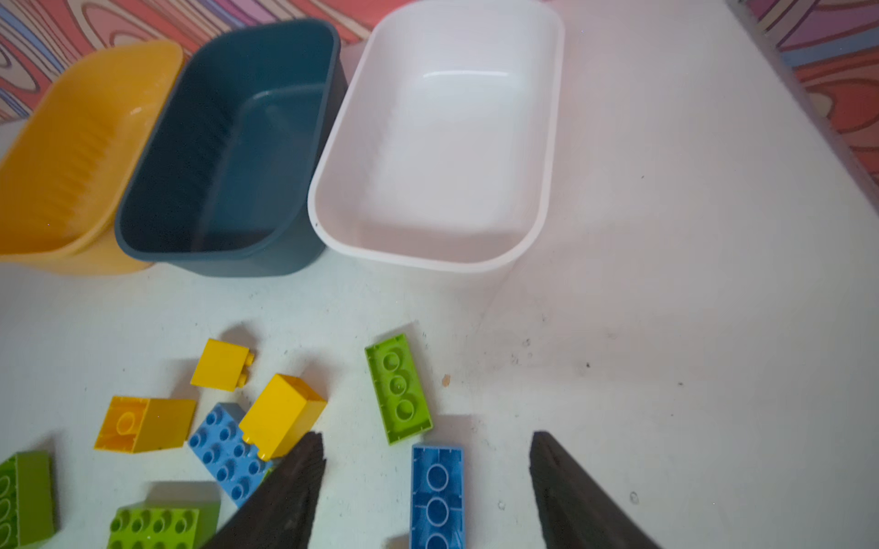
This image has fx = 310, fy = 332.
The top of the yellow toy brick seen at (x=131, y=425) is 1.6 inches above the work surface.
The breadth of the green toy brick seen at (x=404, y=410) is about 1.2 inches.
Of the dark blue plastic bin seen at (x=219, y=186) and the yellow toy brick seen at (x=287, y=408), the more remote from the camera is the dark blue plastic bin.
